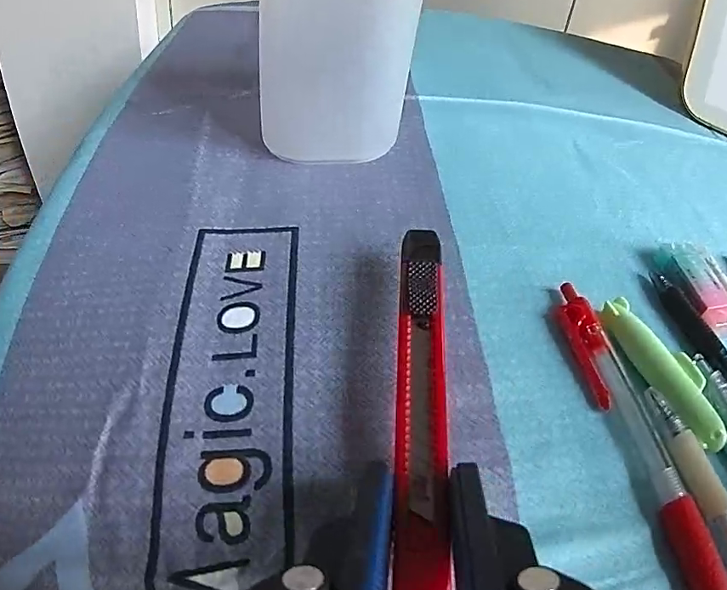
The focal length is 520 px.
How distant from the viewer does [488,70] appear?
322mm

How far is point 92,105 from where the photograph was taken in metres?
0.617

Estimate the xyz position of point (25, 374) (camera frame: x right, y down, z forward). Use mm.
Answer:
(-115, 23, 148)

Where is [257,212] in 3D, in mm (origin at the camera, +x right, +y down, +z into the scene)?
(-43, -33, 206)

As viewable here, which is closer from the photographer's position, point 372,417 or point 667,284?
point 372,417

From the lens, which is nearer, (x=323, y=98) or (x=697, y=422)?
(x=697, y=422)

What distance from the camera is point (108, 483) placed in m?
0.127

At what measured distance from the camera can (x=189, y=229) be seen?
0.197 m

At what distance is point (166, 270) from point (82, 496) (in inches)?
3.41

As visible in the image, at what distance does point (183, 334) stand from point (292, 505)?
6.8 centimetres

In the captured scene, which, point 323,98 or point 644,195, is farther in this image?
point 644,195

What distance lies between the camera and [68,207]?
0.203m

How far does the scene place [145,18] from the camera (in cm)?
55.2

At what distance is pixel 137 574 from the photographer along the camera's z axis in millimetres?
111

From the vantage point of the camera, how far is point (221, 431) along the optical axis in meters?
0.142

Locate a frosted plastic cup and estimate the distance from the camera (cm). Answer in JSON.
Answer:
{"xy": [341, 48], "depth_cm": 19.1}

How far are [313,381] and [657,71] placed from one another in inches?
16.70

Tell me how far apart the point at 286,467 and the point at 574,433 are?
0.289ft

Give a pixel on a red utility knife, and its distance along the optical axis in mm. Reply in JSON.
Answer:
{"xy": [423, 405], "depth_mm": 134}
